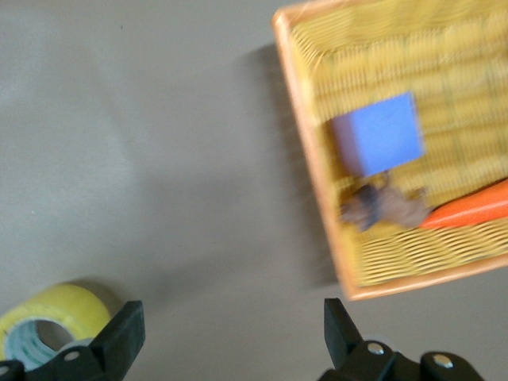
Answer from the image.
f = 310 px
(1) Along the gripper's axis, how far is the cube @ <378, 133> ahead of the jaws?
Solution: About 130 millimetres.
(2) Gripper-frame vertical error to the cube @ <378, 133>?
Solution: The gripper should go 99 millimetres up.
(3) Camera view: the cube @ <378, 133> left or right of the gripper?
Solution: The answer is right.
